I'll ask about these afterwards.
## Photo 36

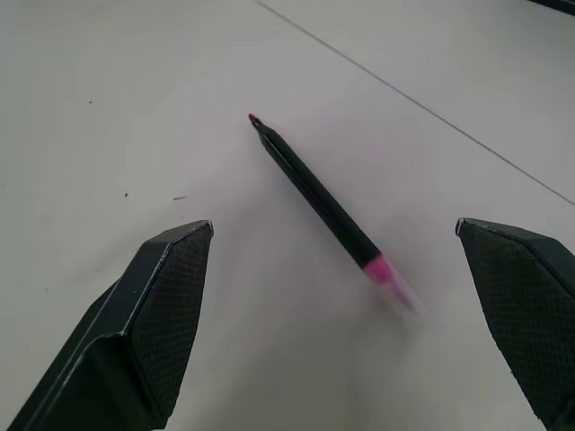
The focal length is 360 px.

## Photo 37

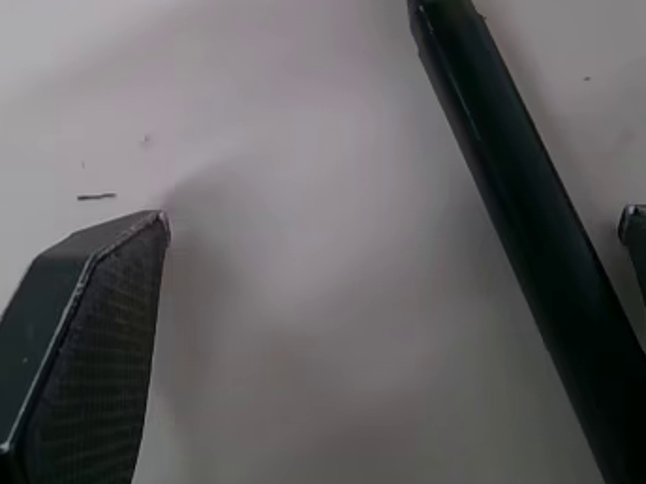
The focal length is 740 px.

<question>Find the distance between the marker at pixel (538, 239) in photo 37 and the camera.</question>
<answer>97 mm</answer>
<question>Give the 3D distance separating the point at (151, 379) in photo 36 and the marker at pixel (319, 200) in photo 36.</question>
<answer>110 mm</answer>
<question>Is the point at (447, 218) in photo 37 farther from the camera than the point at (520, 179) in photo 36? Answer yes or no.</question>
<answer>No</answer>
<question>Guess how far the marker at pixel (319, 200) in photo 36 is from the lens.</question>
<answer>159 mm</answer>
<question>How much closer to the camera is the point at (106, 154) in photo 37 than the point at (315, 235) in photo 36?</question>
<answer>55 mm</answer>
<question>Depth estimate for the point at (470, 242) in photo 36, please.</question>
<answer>97 mm</answer>
